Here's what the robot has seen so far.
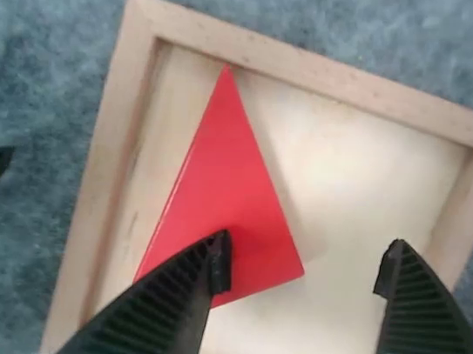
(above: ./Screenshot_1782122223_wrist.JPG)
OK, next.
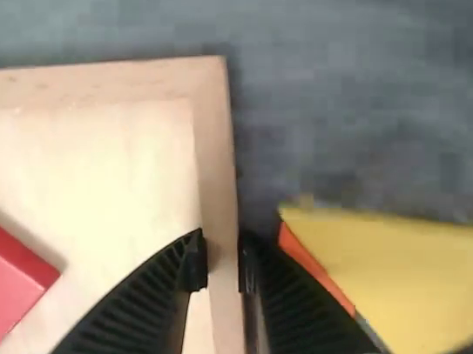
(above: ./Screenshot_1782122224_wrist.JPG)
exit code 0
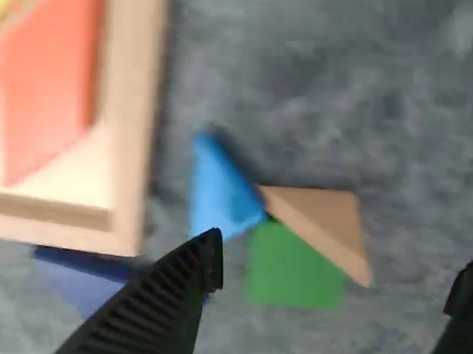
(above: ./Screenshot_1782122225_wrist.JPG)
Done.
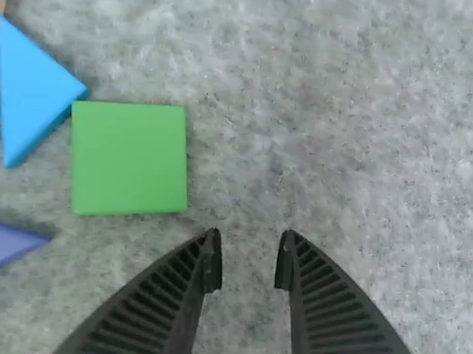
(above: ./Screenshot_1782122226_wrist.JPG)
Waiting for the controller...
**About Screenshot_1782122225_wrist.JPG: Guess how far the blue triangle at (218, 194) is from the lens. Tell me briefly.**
Depth: 14 cm.

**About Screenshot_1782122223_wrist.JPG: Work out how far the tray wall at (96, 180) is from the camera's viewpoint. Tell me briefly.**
Approximately 13 cm.

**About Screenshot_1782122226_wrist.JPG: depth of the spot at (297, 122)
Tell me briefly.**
It's roughly 16 cm from the lens.

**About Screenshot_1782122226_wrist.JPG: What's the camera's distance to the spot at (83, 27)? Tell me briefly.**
14 cm or so.

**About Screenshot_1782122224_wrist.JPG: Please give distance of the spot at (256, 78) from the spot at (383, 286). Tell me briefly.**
My estimate is 7 cm.

